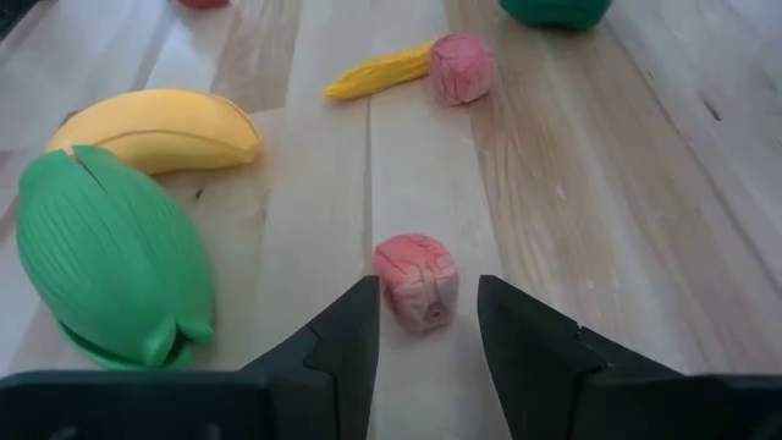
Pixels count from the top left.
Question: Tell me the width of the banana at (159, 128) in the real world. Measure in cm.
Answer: 3.4 cm

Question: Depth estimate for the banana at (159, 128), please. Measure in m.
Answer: 0.160 m

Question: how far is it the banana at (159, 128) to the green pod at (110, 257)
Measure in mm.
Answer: 69 mm

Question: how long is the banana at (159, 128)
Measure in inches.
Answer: 3.2 in

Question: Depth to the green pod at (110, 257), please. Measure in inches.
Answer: 4.4 in

